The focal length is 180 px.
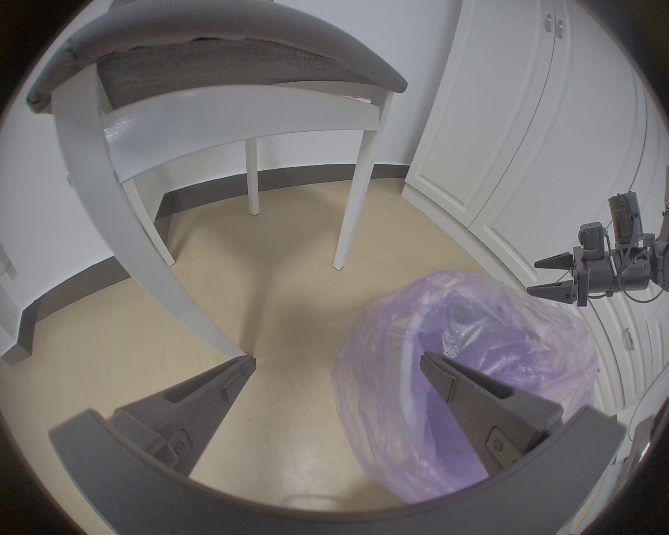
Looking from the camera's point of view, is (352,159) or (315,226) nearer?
(315,226)

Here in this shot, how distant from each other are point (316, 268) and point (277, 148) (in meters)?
0.523

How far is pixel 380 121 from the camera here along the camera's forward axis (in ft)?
0.751

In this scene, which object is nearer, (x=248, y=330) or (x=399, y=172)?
(x=248, y=330)

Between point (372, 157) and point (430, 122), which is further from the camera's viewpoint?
point (430, 122)

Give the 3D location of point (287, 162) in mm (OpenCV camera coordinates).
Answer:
(-193, -451, 686)

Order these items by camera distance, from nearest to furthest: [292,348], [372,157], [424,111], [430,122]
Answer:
[372,157] < [292,348] < [430,122] < [424,111]

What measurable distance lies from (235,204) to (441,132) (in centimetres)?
90.1

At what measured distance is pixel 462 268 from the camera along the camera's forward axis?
0.615 meters

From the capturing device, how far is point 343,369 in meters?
0.334

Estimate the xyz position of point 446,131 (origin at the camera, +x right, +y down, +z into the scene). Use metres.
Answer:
(0.465, -0.566, 0.557)

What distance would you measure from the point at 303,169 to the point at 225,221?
41.1 cm

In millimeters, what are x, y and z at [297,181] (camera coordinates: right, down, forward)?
(-167, -398, 771)

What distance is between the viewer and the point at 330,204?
72.4 centimetres

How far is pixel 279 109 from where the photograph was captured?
104mm

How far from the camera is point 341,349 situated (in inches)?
14.29

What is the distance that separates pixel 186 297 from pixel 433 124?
3.178 feet

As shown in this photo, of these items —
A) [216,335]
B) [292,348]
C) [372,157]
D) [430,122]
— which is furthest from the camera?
[430,122]

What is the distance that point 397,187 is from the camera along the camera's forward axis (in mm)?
988

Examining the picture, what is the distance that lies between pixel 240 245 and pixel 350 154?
0.685 metres

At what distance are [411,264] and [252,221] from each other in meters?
0.563

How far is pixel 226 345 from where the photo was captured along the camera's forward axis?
0.219 meters

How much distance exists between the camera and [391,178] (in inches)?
42.01
